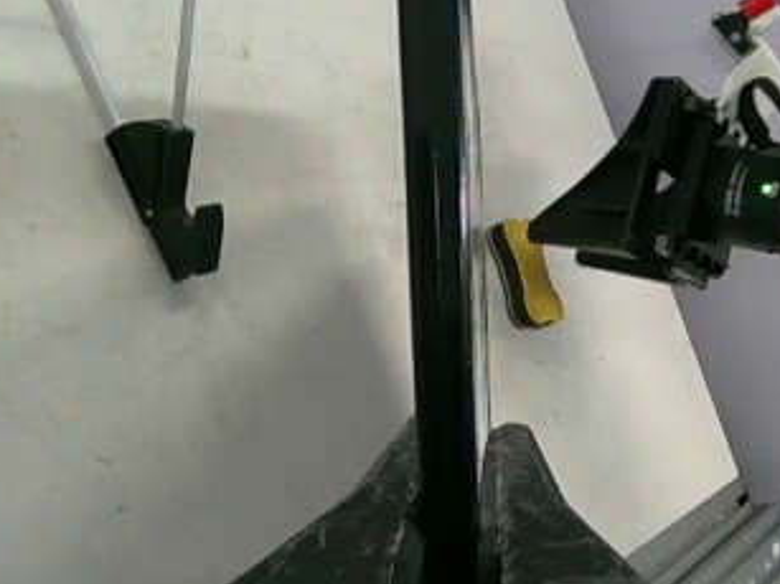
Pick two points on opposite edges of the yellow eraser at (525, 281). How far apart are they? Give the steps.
Physical span ≈ 7.2 cm
Endpoints: (506, 221), (541, 327)
Span in the image = √((541 - 506)² + (327 - 221)²) = 112 px
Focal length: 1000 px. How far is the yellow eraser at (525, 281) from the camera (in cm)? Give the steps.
Distance = focal length × physical span / span in the image = 1000 × 7.2 / 112 = 64.3 cm
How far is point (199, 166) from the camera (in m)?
0.473
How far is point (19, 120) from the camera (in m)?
0.404
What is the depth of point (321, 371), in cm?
49.4
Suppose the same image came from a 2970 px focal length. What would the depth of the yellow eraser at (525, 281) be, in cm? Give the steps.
Distance = focal length × physical span / span in the image = 2970 × 7.2 / 112 = 190.9 cm
